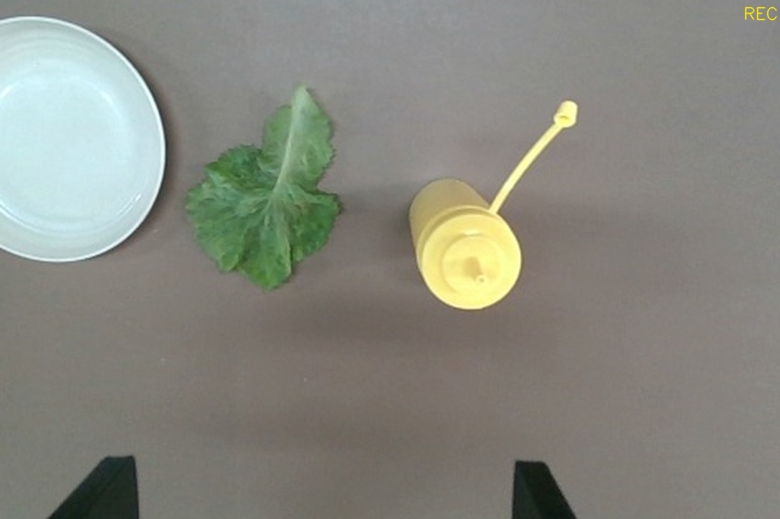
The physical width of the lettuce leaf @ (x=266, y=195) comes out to 142 millimeters.
